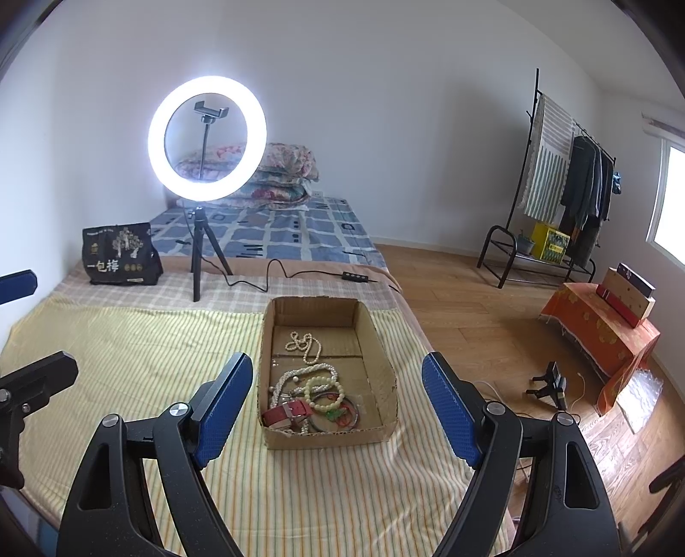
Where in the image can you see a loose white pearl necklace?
[305,345]

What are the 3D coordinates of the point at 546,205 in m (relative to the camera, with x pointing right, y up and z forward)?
(1.550, 0.592, 1.429)

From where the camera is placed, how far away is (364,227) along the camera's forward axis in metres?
1.847

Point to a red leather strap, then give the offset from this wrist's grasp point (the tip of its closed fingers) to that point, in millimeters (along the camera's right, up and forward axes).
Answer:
[286, 412], offset (-58, -106, 137)

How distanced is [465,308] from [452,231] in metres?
0.874

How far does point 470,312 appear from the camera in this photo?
125.3 cm

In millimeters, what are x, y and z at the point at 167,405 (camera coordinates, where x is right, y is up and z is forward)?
(-240, -171, 288)

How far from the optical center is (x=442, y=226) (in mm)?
1898

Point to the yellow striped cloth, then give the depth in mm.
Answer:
[129,364], 325 mm

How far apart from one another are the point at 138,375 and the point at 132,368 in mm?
24

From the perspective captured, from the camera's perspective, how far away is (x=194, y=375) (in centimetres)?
34.9

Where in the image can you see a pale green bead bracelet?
[324, 392]

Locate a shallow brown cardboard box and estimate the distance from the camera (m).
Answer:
[388,386], 0.342 m

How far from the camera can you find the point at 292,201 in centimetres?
123.7

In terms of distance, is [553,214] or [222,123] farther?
[553,214]

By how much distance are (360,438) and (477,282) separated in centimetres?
161.8

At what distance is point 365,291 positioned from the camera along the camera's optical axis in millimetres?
642

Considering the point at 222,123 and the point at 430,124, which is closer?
the point at 222,123

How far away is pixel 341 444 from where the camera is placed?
282 millimetres

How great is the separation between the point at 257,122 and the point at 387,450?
56.4 centimetres

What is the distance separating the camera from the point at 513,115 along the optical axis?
4.663ft

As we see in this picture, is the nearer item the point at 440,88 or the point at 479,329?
the point at 479,329
